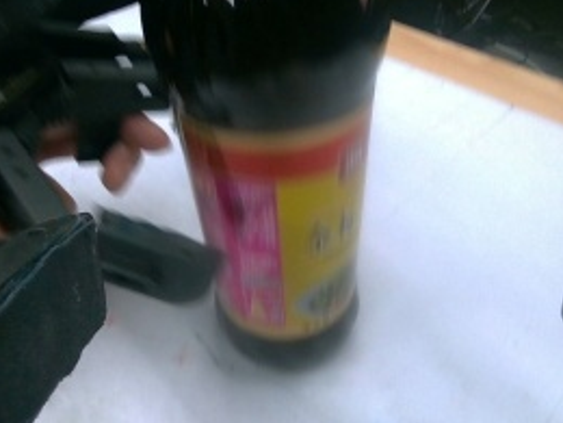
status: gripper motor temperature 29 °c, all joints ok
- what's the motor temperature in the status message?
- 29 °c
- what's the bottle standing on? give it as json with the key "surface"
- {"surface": "white flat surface"}
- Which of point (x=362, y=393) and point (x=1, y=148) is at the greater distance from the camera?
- Point (x=362, y=393).
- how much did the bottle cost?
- i can't tell the price from this photo.
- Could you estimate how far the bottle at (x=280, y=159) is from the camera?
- 5.1 inches.
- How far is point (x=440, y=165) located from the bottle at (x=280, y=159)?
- 8.3 inches.
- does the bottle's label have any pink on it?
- yes, part of the label is pink.
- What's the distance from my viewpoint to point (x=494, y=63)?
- 17.3 inches.
